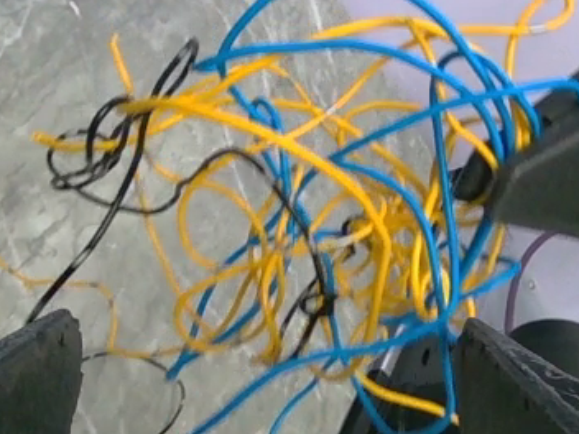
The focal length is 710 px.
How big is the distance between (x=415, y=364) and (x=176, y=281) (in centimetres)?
20.8

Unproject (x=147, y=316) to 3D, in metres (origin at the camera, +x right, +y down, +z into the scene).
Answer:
(-0.069, 0.049, 0.345)

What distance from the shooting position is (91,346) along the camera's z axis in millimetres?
316

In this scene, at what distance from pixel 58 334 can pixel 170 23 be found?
32.2 centimetres

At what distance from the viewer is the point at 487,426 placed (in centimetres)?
11.8

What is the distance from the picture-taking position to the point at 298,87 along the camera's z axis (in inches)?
19.53

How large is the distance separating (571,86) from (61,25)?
27.9 centimetres

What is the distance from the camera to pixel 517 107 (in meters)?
0.15

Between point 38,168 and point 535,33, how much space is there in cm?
42.1

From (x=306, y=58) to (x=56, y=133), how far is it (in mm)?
235

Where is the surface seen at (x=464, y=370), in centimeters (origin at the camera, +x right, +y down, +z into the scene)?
(3.4, 3.0, 13.6)

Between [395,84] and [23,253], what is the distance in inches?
15.51

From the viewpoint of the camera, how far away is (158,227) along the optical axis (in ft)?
1.21

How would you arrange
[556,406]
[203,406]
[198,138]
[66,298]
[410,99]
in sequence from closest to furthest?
[556,406], [66,298], [203,406], [198,138], [410,99]

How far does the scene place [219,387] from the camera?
365 millimetres

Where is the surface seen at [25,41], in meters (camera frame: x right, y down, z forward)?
(-0.125, -0.083, 0.340)

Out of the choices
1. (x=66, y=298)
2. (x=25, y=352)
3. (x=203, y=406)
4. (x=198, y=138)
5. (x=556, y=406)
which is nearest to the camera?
(x=556, y=406)

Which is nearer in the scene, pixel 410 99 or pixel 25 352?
pixel 25 352

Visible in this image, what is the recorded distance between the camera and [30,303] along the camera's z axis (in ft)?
0.99

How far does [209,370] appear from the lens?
36.4 centimetres

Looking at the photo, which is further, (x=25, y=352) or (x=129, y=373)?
(x=129, y=373)

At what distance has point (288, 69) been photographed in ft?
1.65

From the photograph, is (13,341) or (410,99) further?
(410,99)
